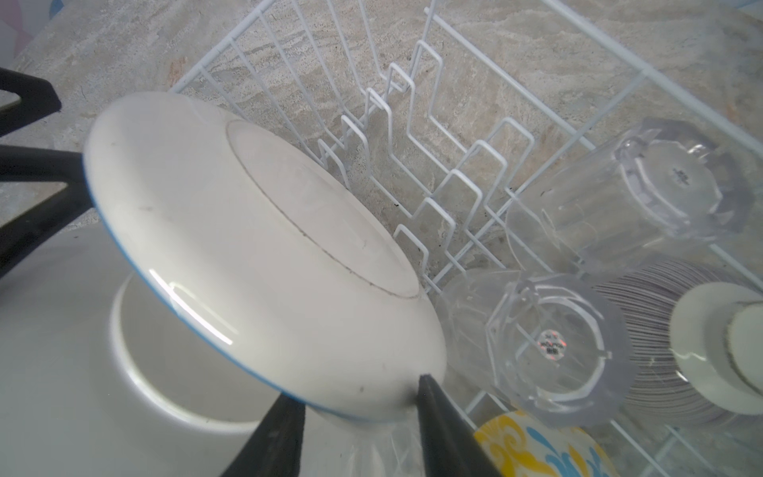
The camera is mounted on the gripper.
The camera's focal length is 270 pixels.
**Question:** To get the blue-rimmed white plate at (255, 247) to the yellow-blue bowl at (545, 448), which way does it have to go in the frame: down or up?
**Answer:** down

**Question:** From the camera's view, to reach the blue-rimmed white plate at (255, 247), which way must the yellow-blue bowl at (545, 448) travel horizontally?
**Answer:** left

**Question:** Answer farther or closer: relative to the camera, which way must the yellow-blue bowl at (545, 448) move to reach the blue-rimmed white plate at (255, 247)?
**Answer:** closer

